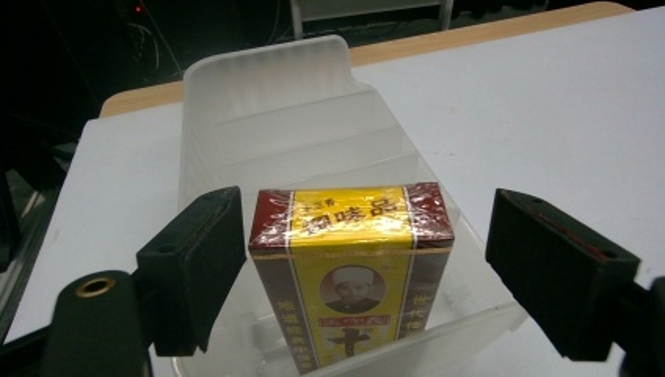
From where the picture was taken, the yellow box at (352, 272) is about 4.2 inches away.
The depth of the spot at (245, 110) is 11.2 inches.
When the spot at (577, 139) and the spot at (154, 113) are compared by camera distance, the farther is the spot at (154, 113).
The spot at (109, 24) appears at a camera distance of 46.7 inches.
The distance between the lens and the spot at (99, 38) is 44.4 inches.
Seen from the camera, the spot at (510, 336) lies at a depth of 7.8 inches.
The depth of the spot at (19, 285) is 40.8 inches.
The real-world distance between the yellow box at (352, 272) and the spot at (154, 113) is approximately 13.9 inches.
